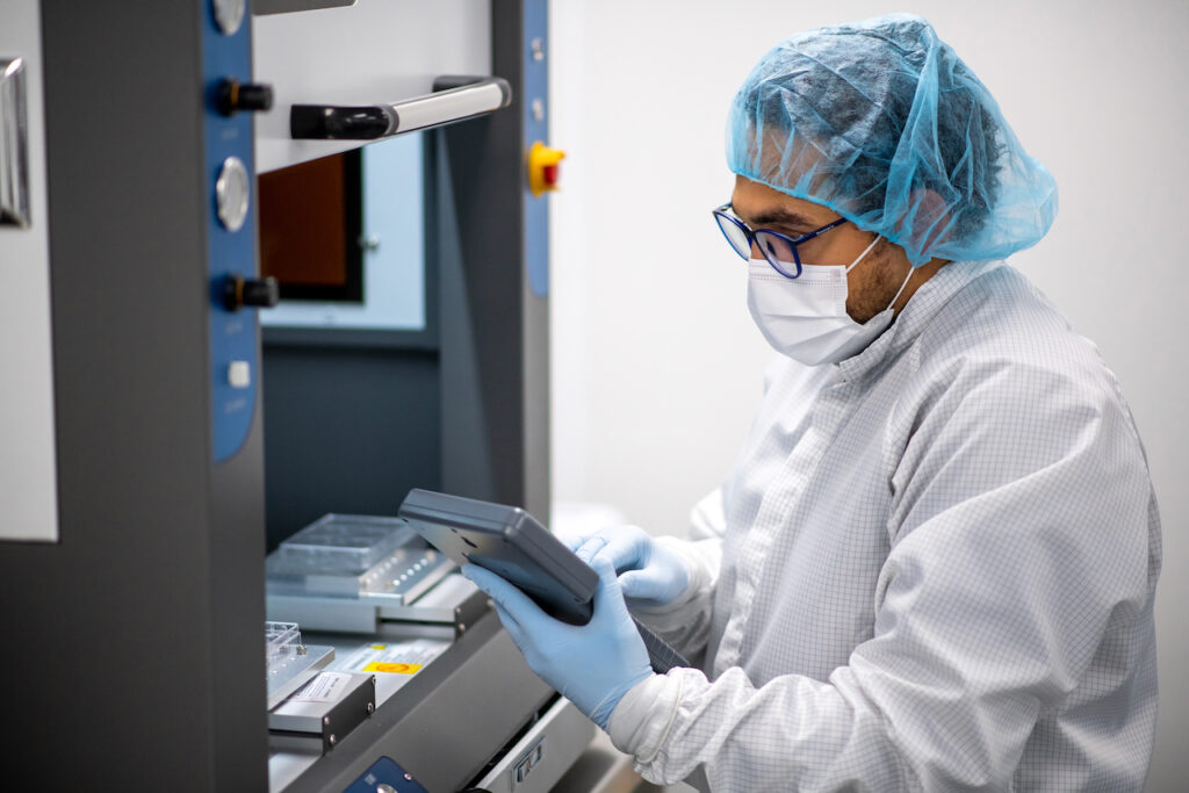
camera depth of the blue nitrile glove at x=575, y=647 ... 1.3 m
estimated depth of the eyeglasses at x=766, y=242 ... 1.4 m
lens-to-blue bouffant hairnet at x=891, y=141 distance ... 1.4 m
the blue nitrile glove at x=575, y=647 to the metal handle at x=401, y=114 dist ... 0.4 m
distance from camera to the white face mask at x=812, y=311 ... 1.4 m
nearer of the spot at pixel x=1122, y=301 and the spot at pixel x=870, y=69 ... the spot at pixel x=870, y=69
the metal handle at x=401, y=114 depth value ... 1.3 m
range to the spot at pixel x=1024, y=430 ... 1.3 m
